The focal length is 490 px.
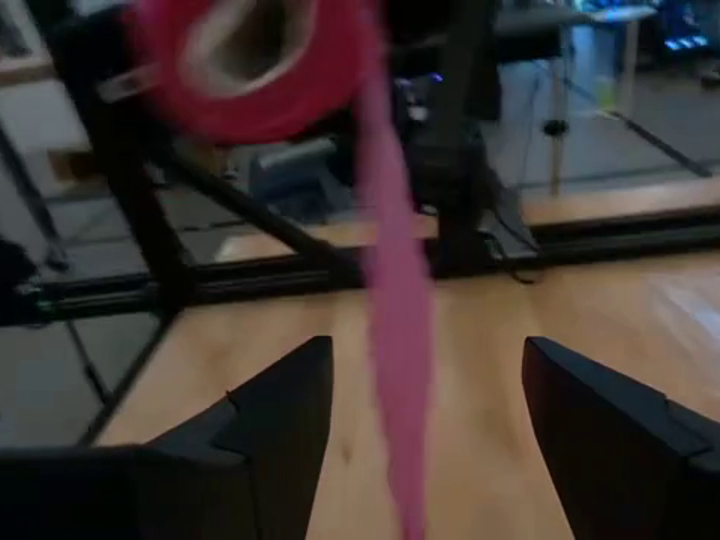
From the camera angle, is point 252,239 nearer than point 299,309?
No

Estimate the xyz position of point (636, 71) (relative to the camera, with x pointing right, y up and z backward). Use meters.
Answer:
(2.433, 1.748, -4.151)

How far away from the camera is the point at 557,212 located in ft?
2.129

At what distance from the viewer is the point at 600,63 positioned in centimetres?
387.1

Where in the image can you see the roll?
(258,62)

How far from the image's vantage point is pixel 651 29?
12.937 feet

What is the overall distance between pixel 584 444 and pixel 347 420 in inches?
14.05

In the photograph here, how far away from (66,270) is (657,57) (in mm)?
4710

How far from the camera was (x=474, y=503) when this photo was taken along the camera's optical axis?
33.0 cm

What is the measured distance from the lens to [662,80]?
3.805 m

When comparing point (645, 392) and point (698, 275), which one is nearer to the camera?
point (645, 392)

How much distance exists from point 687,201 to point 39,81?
7.995ft

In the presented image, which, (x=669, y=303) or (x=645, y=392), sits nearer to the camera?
(x=645, y=392)

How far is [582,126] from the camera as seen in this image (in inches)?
127.91

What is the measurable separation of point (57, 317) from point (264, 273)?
290 mm

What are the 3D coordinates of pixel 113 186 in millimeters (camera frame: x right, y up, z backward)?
(-266, 90, -535)

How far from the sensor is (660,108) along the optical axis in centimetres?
328.7

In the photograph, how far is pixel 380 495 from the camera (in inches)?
13.76
